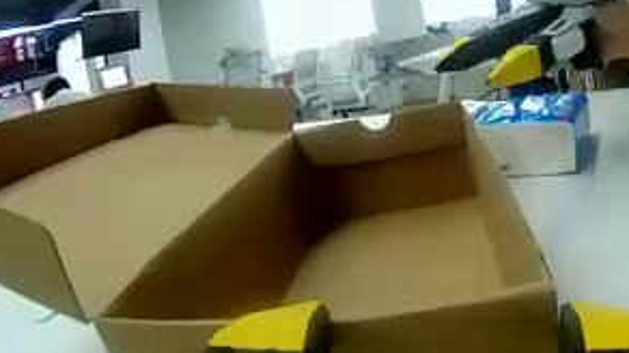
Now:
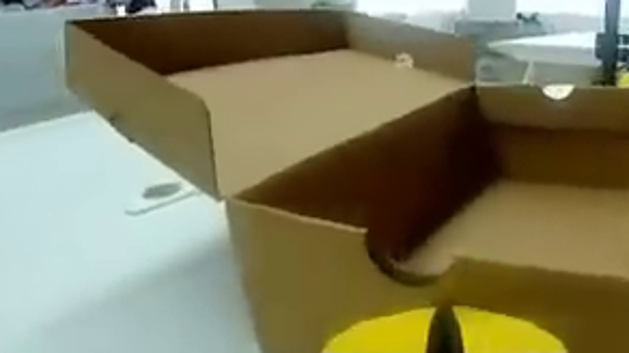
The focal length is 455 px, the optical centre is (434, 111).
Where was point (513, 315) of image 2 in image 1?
out of view
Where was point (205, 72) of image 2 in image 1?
[51, 180]
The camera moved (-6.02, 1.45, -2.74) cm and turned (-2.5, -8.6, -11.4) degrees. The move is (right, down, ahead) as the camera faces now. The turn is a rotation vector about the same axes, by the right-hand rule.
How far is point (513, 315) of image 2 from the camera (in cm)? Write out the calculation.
Same point in image 1: out of view, so can't triangulate
Depth by eye ≈ 10.4 cm
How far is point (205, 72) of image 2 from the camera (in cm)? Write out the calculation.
Same point in image 1: (51, 180)
Lens distortion: too large to triangulate
Depth by eye ≈ 26.4 cm
